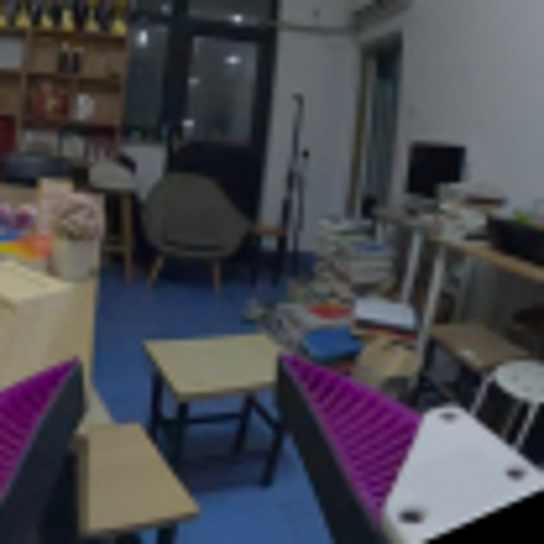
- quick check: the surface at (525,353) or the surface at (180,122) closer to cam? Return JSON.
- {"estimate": "surface at (525,353)"}
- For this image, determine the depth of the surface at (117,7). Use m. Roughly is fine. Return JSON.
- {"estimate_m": 3.1}
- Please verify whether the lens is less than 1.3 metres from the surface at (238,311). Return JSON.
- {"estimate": false}
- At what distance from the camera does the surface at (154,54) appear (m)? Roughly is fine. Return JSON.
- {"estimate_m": 3.5}
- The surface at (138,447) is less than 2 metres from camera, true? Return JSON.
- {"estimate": true}
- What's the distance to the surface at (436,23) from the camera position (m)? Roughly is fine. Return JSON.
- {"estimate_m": 2.7}
